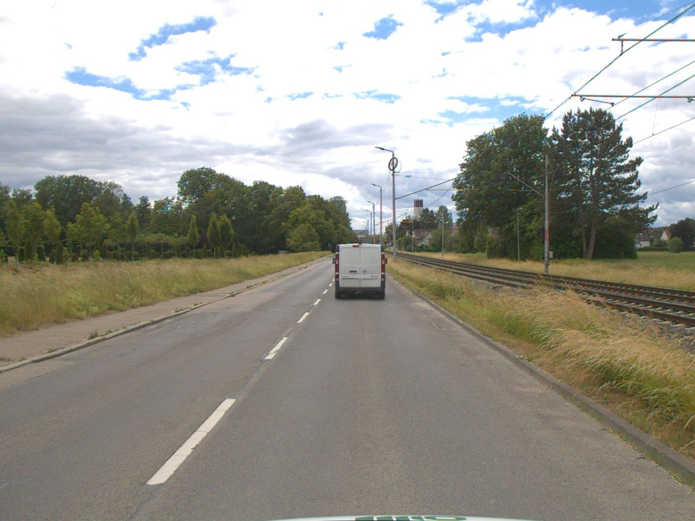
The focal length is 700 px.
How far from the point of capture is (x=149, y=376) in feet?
31.2

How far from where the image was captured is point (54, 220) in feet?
187

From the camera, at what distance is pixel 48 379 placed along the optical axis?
9.81m

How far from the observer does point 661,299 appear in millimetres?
22368

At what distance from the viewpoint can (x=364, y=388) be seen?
27.4 ft

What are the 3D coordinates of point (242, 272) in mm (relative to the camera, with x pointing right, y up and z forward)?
(-6563, -698, 44220)

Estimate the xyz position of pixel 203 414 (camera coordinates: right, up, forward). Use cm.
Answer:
(-142, -146, 702)

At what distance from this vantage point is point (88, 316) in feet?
59.6

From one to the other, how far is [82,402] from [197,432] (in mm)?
2351

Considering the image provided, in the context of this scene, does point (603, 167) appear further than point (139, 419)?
Yes

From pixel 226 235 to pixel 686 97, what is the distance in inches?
2451

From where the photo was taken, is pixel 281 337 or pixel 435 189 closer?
pixel 281 337

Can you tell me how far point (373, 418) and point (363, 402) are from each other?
63 cm

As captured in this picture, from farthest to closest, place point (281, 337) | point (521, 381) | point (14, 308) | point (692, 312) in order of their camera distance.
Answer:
1. point (692, 312)
2. point (14, 308)
3. point (281, 337)
4. point (521, 381)

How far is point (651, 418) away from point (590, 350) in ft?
3.64

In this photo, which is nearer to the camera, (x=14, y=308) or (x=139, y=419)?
(x=139, y=419)

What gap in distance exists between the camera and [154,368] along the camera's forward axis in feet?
33.9

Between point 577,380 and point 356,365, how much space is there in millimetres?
3293

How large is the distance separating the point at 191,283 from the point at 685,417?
25.6 metres

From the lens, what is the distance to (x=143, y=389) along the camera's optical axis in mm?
8629

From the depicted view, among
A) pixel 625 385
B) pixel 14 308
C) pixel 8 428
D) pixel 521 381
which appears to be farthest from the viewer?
pixel 14 308

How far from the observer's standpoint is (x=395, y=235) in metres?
52.9

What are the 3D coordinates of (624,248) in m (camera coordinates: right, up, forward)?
(31.38, 1.23, 78.37)
